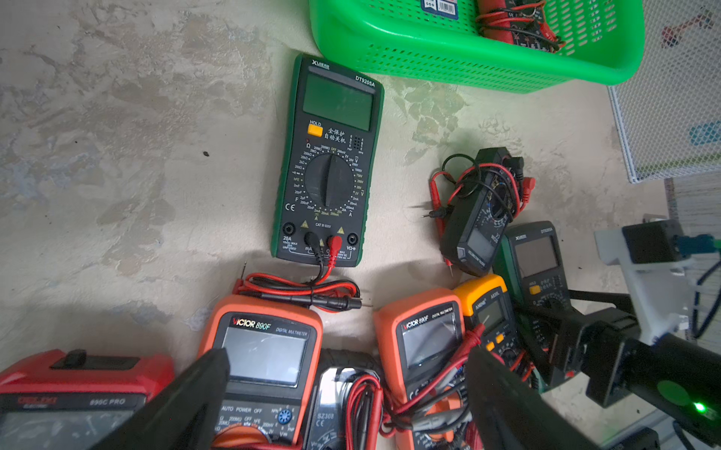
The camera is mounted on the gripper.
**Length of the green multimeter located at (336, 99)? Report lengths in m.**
0.163

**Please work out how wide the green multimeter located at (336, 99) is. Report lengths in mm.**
75

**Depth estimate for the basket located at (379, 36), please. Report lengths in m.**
0.162

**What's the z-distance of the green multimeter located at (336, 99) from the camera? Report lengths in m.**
0.222

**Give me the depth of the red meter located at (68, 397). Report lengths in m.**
0.133

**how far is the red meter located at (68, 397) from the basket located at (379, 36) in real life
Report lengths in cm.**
26.1

